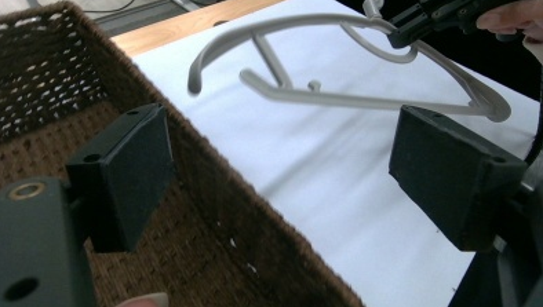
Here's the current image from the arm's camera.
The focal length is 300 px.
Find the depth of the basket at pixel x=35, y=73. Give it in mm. 313
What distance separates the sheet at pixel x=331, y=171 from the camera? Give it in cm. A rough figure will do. 36
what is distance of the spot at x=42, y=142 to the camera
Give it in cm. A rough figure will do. 33
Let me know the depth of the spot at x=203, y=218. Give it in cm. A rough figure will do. 30
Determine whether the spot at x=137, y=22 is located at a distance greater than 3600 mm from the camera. no
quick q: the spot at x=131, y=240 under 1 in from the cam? no
